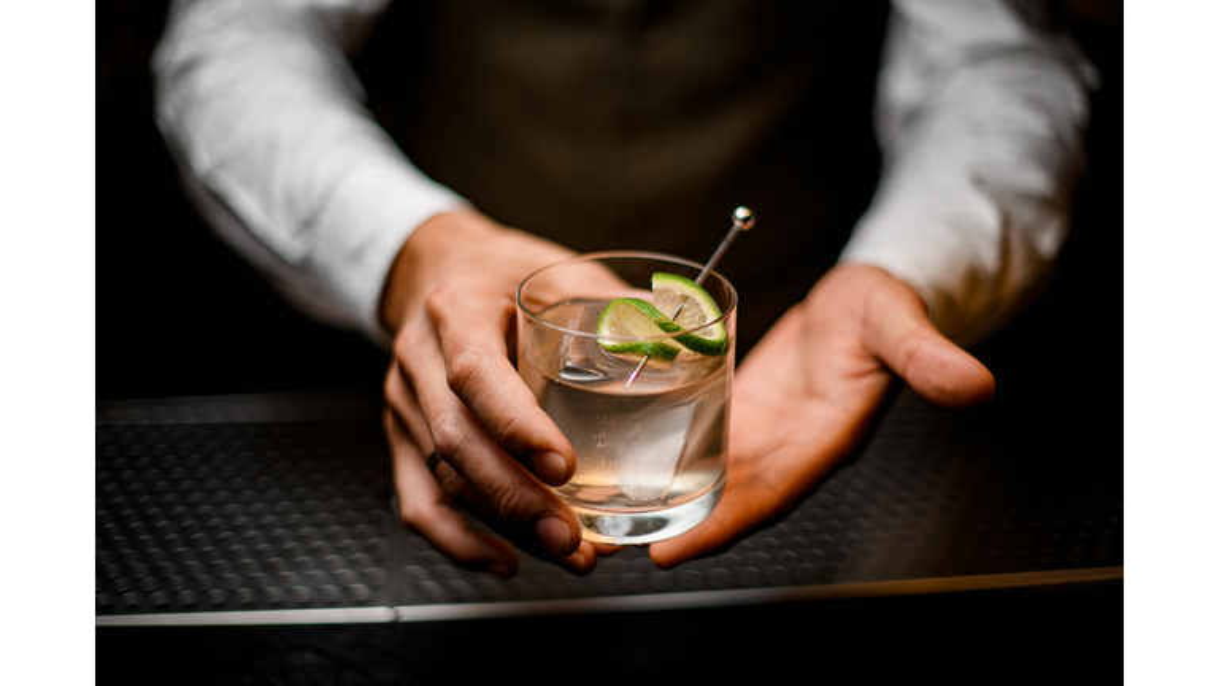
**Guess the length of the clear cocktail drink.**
approximately 112 millimeters

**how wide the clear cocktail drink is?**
approximately 70 millimeters

